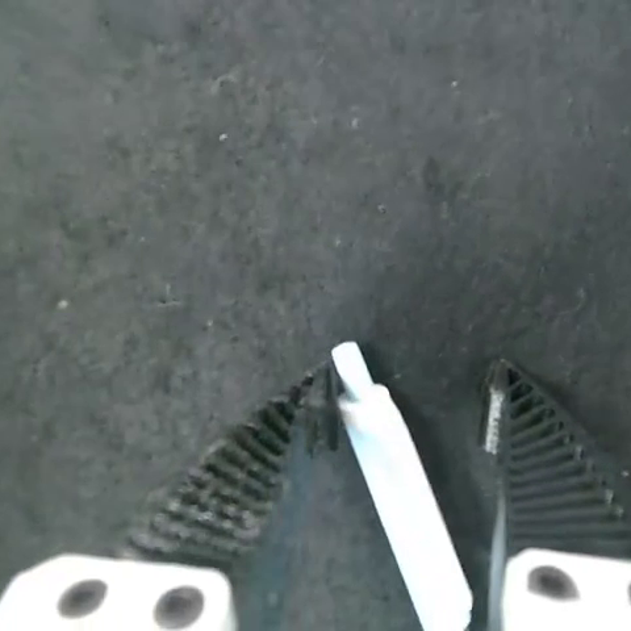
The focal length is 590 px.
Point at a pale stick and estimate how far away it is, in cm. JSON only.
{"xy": [395, 505], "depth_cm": 12.2}
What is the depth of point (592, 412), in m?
0.124
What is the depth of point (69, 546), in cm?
13.4
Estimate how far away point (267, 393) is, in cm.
12.7
